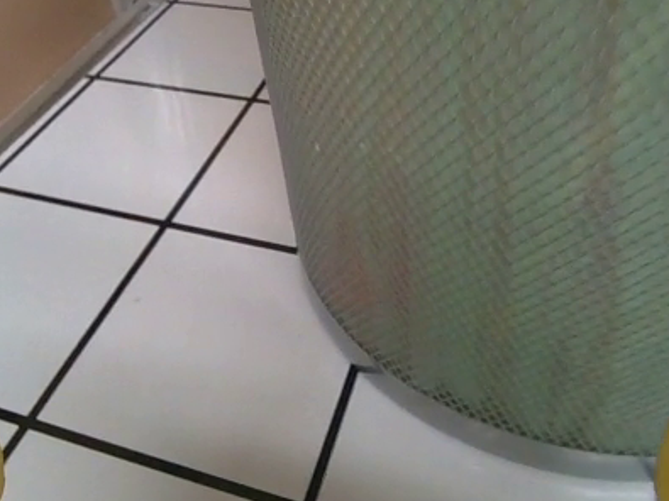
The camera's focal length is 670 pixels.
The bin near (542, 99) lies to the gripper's right.
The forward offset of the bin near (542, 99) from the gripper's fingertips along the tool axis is 5 cm.
